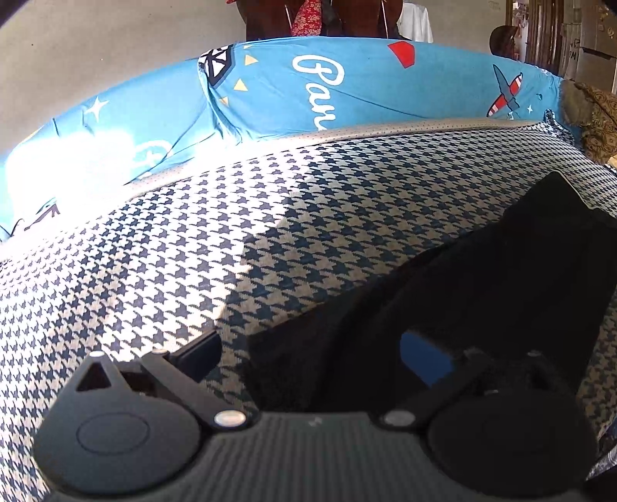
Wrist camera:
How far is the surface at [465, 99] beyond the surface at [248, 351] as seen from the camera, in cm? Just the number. 25.2
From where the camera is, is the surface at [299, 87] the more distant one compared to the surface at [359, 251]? Yes
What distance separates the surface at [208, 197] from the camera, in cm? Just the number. 33.5
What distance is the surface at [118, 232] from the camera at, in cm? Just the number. 30.9
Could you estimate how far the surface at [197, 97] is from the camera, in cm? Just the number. 34.7
